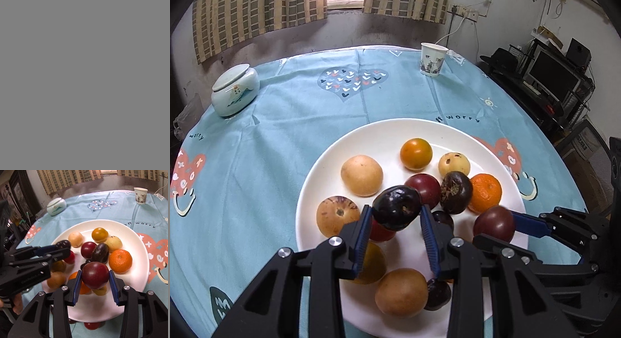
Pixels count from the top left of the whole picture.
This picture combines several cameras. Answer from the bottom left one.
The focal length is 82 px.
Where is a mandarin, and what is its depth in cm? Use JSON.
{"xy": [120, 261], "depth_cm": 13.9}
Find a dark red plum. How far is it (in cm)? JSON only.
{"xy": [95, 275], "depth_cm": 9.8}
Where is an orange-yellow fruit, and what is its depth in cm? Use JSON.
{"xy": [100, 234], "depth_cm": 19.7}
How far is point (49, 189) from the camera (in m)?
0.82
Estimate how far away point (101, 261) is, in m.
0.15
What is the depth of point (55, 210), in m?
0.41
